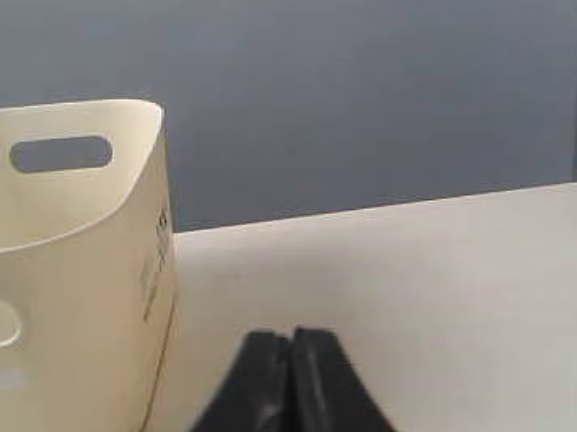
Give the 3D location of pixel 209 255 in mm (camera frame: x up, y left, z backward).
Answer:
(-32, 64, -655)

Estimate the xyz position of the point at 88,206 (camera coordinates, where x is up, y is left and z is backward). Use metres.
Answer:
(0.008, 0.150, -0.606)

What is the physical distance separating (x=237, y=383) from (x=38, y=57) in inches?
35.34

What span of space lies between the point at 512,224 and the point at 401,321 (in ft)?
0.55

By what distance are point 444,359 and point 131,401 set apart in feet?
0.62

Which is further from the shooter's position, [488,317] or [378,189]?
[378,189]

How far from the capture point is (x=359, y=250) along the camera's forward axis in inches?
25.16

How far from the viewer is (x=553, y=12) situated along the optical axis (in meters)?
0.99

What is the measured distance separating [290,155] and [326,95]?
9.0cm

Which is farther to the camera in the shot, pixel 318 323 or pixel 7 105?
pixel 7 105

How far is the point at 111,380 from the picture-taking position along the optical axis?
42.7 centimetres

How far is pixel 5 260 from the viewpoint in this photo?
367mm

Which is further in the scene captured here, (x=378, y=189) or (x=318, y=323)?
(x=378, y=189)

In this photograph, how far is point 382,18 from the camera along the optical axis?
0.96 metres

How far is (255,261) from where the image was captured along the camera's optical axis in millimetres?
639

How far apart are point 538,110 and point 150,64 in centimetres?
49.9

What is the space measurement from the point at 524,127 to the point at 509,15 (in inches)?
5.99

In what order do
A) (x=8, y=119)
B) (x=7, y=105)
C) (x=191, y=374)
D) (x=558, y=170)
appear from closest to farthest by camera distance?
(x=191, y=374) → (x=8, y=119) → (x=7, y=105) → (x=558, y=170)

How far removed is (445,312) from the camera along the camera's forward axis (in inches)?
21.52

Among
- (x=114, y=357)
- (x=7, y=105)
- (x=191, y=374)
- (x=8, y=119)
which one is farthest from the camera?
(x=7, y=105)

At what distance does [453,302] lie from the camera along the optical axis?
55.8cm

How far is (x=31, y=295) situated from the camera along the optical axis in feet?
1.24

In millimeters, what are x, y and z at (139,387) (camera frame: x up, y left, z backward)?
(-95, 83, -455)
